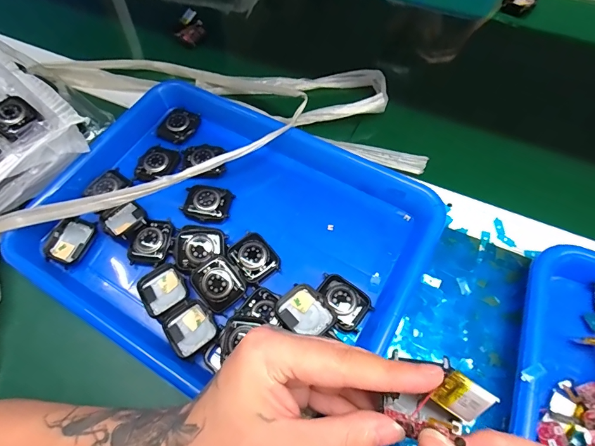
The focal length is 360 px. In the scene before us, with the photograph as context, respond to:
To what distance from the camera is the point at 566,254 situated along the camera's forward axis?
0.989 ft

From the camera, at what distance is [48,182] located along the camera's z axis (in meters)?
0.34

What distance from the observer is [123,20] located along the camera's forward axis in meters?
0.89

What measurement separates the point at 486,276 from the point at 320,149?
18.9cm

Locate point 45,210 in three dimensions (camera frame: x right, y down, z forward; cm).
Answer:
(-22.2, -1.1, 30.8)

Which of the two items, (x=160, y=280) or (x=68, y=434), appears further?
(x=160, y=280)

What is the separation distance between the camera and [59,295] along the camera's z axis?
322 millimetres

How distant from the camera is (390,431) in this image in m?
0.18

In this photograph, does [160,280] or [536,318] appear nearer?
[536,318]

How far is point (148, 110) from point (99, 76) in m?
0.11

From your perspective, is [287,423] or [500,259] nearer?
[287,423]

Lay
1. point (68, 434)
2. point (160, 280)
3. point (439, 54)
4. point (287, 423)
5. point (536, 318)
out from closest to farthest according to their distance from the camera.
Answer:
point (287, 423)
point (68, 434)
point (536, 318)
point (160, 280)
point (439, 54)

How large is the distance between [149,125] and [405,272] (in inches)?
12.01

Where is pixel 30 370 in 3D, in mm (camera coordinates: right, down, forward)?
(-228, 126, 299)

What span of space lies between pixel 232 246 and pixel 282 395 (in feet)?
0.55

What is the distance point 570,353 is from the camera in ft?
0.95

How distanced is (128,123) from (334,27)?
2.18 meters

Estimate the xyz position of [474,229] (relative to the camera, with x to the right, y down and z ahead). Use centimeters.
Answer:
(16.4, 0.6, 34.9)

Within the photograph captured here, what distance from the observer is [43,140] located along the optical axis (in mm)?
318

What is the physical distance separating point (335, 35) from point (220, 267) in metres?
2.28

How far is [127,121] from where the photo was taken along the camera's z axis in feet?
1.23

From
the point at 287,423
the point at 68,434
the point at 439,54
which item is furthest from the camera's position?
the point at 439,54

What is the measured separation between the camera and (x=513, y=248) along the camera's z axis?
341 mm
